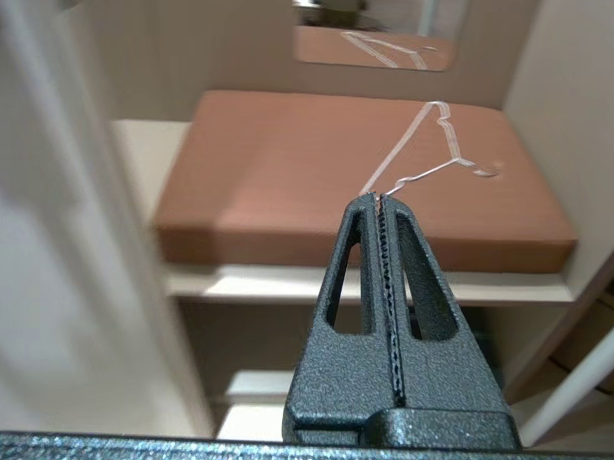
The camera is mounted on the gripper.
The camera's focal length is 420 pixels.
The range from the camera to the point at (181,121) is 40.6 inches.
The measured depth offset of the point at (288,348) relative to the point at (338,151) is 8.2 inches.
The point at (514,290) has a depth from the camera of 27.5 inches.
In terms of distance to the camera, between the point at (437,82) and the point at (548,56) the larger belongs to the point at (437,82).
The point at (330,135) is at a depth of 33.0 inches.
